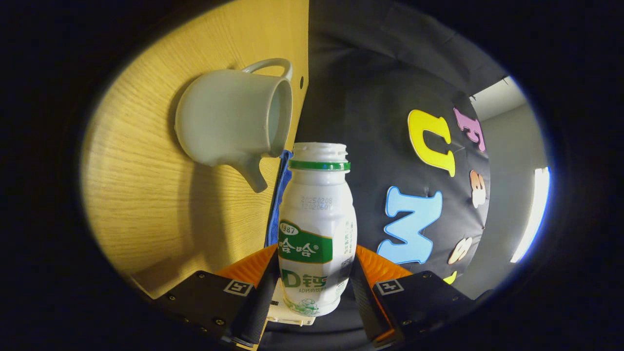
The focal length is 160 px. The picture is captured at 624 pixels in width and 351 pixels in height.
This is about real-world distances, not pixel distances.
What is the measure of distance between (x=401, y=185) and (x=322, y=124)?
0.363m

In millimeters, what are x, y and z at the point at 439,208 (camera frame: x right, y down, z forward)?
(506, 135, 459)

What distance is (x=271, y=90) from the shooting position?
56mm

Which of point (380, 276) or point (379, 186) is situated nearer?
point (380, 276)

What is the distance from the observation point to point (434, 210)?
456 millimetres

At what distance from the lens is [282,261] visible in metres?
0.089

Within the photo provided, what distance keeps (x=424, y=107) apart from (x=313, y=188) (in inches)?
28.05

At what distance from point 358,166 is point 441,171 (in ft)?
1.229

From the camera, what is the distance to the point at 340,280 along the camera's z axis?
0.092 metres

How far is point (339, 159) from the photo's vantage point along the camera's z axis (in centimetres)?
8.9

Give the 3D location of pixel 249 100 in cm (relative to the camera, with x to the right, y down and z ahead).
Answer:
(-2.7, -3.8, 5.6)

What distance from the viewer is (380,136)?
489 millimetres

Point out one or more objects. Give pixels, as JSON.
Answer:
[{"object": "wood-grain bench", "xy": [141, 195]}, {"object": "uncapped white plastic water bottle", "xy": [316, 229]}]

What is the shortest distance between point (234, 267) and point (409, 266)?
0.657 meters

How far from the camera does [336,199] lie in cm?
8.7

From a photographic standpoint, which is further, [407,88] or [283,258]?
[407,88]

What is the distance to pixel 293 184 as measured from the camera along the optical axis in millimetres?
92
